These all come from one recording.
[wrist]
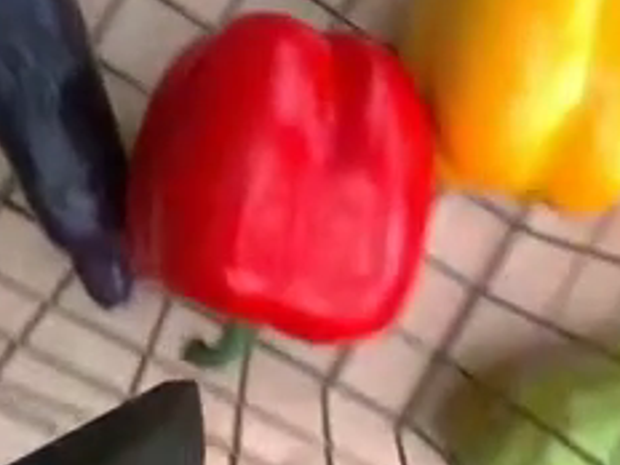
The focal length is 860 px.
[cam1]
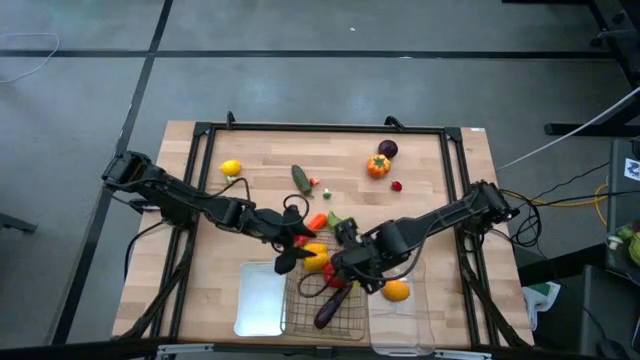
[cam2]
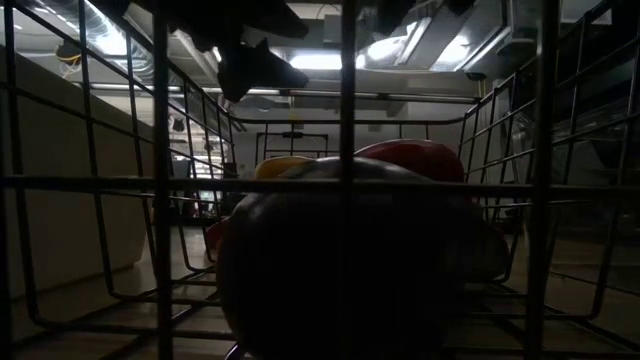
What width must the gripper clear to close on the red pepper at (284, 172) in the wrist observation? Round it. Around 3 inches across.
